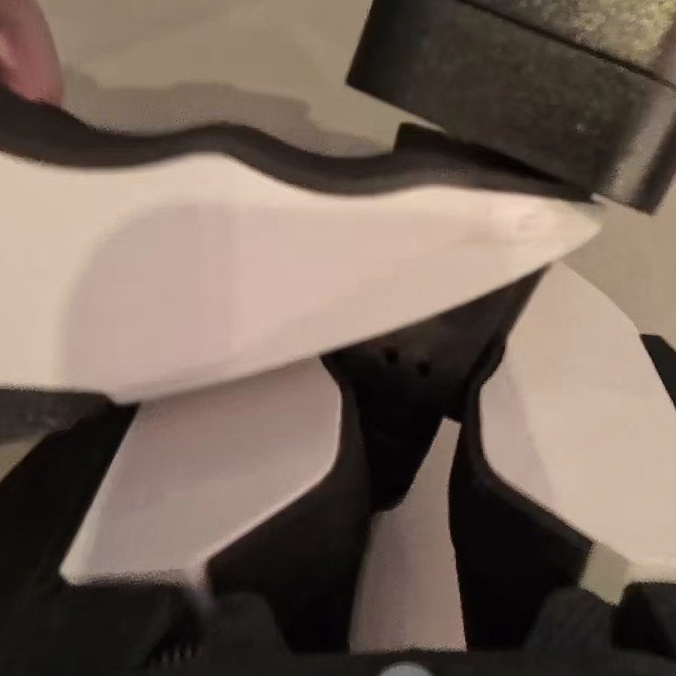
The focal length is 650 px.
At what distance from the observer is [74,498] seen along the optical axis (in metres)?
0.08

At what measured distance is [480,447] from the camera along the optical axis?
77 millimetres

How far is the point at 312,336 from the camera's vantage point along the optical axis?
0.07 meters

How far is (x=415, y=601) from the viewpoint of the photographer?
0.533 feet
